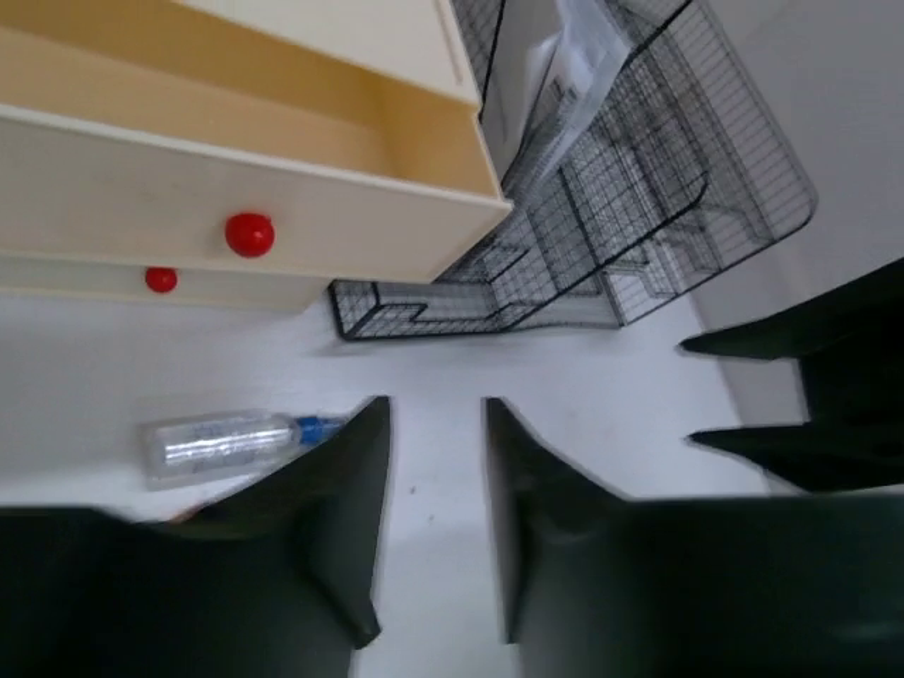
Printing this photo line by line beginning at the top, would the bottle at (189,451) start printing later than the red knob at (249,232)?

Yes

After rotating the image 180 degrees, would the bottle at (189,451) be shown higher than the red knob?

Yes

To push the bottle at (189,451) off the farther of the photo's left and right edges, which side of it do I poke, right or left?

Left

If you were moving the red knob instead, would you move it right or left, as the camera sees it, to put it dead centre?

Right

